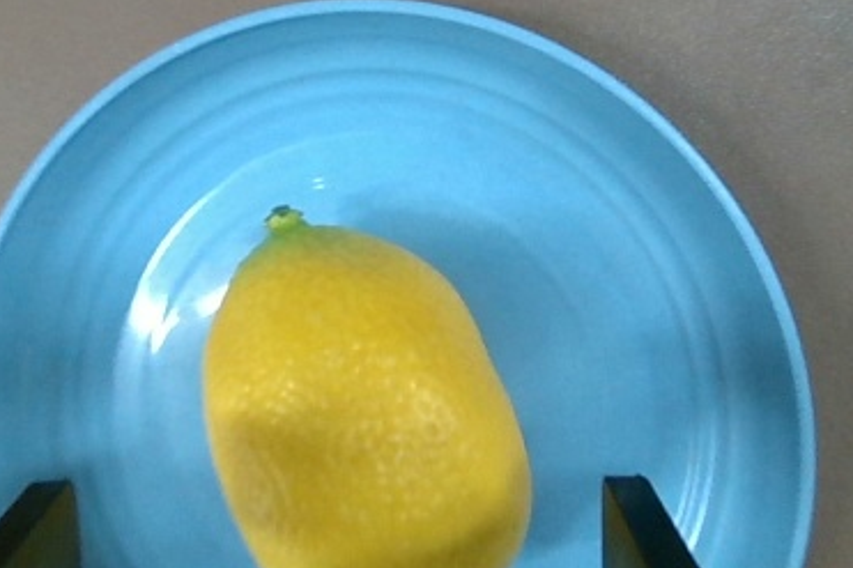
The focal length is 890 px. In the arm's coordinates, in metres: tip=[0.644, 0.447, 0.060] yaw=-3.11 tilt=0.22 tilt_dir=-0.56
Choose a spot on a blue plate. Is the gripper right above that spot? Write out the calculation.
Blue plate: pixel (672, 279)
Going straight down, the gripper lands at: (342, 490)
Gap right in the picture ≈ 0.064 m
Gap up in the picture ≈ 0.034 m
Picture right, in the arm's axes = (cos(yaw), sin(yaw)) = (cos(-3.11), sin(-3.11)) = (-1.000, -0.032)
Picture up, in the arm's axes = (-sin(yaw), cos(yaw)) = (0.032, -1.000)
Move = gap right × picture right + gap up × picture up = 0.064 × (-1.000, -0.032) + 0.034 × (0.032, -1.000) = (-0.063, -0.036) m
New position = tip + move = (0.644, 0.447) + (-0.063, -0.036) = (0.581, 0.411) m
Distance to move = √((-0.063)² + (-0.036)²) = 0.073 m
Lined up (within 0.02 m)? 0.073 ≥ 0.02, so no
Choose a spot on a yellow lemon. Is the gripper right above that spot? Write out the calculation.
Yellow lemon: pixel (362, 431)
Going straight down, the gripper lands at: (342, 490)
Gap right in the picture ≈ 0.007 m
Gap up in the picture ≈ 0.015 m
Picture right, in the arm's axes = (cos(yaw), sin(yaw)) = (cos(-3.11), sin(-3.11)) = (-1.000, -0.032)
Picture up, in the arm's axes = (-sin(yaw), cos(yaw)) = (0.032, -1.000)
Move = gap right × picture right + gap up × picture up = 0.007 × (-1.000, -0.032) + 0.015 × (0.032, -1.000) = (-0.007, -0.015) m
New position = tip + move = (0.644, 0.447) + (-0.007, -0.015) = (0.637, 0.432) m
Distance to move = √((-0.007)² + (-0.015)²) = 0.017 m
Lined up (within 0.02 m)? 0.017 < 0.02, so yes
